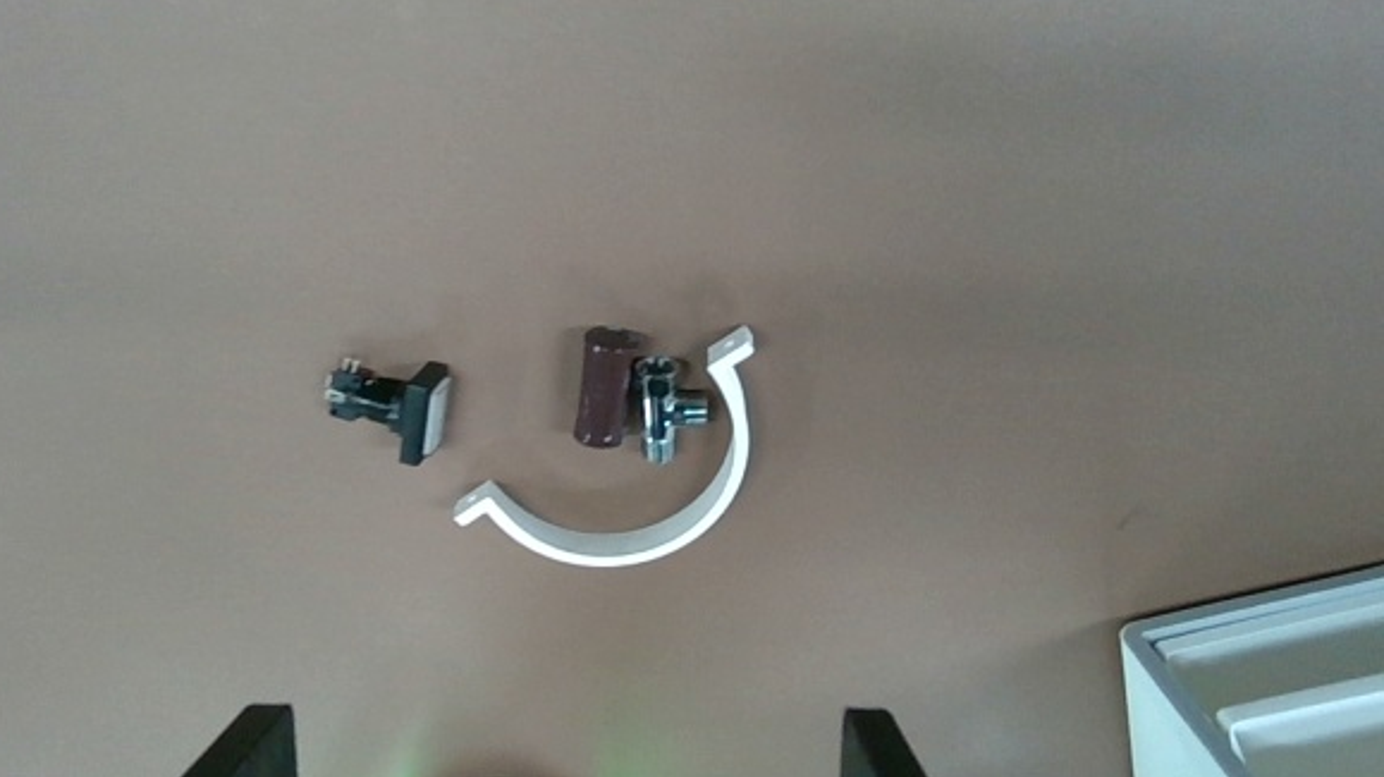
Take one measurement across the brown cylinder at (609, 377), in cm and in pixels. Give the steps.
True size ≈ 6.5 cm
Edge pixels: (602, 448), (615, 329)
Size in pixels = √((615 - 602)² + (448 - 329)²) = 120 px
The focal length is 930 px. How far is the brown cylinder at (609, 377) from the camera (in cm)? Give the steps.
Distance from the camera = focal length · true size / size in pixels = 930 · 6.5 / 120 = 50.4 cm
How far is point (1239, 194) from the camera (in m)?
0.469
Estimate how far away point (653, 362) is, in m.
0.505
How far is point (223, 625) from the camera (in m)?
0.598
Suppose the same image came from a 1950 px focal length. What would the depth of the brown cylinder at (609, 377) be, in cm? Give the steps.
Distance from the camera = focal length · true size / size in pixels = 1950 · 6.5 / 120 = 105.6 cm
